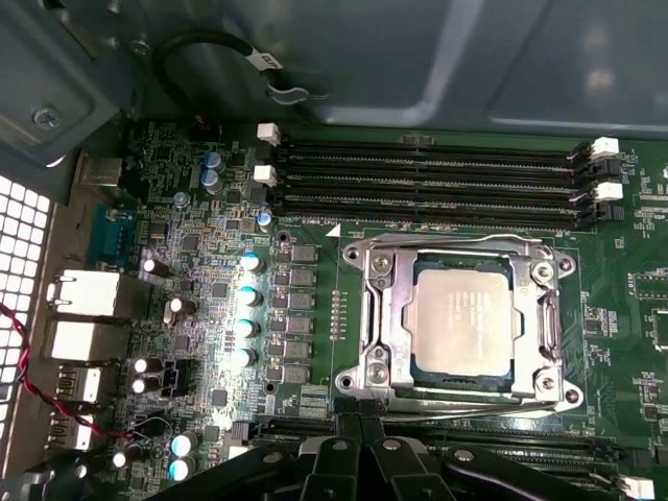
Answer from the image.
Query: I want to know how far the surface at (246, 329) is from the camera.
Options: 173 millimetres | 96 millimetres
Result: 173 millimetres
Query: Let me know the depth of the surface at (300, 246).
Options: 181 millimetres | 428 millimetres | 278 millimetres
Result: 181 millimetres
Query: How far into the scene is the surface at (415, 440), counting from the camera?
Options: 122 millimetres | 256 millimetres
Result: 122 millimetres
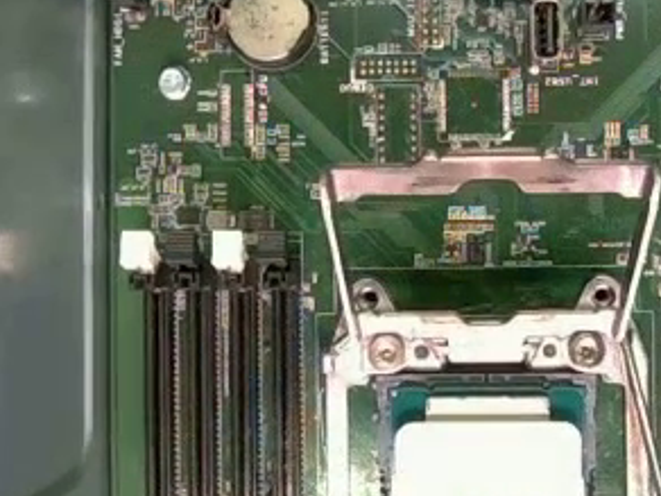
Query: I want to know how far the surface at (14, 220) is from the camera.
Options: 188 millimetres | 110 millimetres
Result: 188 millimetres
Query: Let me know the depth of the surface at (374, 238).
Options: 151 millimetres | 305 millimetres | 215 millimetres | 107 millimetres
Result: 215 millimetres
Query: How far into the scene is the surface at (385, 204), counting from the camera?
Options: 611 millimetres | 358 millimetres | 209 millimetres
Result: 209 millimetres
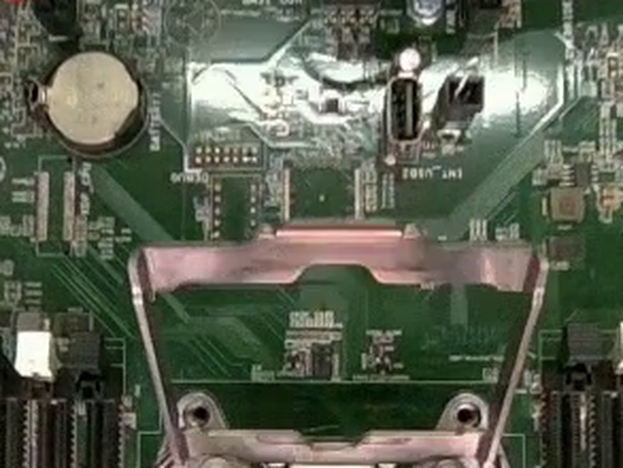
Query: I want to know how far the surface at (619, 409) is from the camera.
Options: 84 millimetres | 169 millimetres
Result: 169 millimetres
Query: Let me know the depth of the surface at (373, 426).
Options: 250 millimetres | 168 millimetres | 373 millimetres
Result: 168 millimetres
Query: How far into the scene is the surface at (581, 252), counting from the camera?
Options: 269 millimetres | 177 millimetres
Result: 177 millimetres
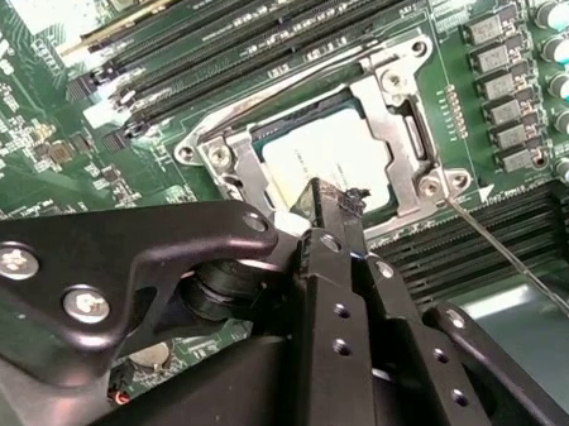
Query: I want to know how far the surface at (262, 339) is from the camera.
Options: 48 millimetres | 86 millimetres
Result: 86 millimetres
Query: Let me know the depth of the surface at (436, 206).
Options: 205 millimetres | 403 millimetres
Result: 205 millimetres
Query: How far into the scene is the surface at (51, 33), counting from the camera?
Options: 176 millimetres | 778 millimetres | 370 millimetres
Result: 176 millimetres
